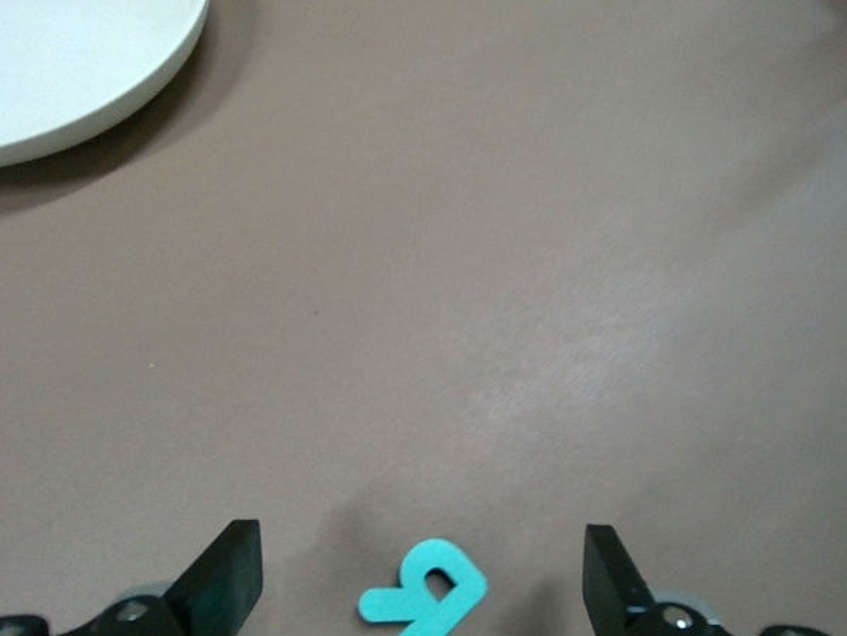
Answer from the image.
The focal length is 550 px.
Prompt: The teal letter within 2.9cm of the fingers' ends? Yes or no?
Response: Yes

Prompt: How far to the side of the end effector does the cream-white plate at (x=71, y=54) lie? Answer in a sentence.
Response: Measured sideways from the fingers, the position of the cream-white plate is 16.6cm left.

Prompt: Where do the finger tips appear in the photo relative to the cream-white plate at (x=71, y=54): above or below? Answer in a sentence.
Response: The finger tips appear below the cream-white plate at (x=71, y=54) in the photo.

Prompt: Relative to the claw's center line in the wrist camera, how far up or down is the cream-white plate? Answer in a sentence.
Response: Aligning the fingers with the cream-white plate, as seen in the wrist camera, takes a vertical move of 18.6cm up.

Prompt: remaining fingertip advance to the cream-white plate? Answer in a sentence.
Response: The gripper's remaining advance to be level with the cream-white plate is 10.1cm.

